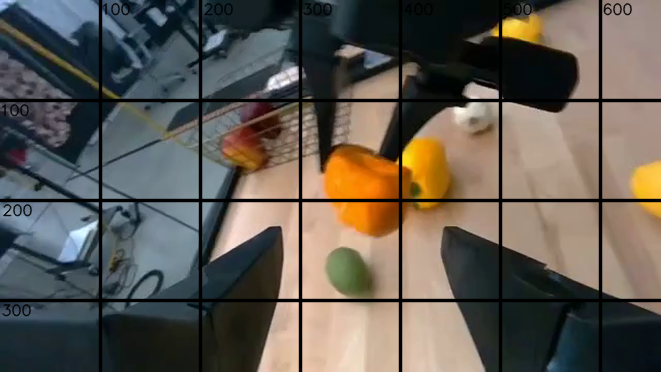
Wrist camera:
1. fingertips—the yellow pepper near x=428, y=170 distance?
27.9 cm
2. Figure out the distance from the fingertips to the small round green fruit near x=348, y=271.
27.0 cm
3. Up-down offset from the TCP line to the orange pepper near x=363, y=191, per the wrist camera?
up 0.8 cm
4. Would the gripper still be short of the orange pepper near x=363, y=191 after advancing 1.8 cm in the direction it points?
yes
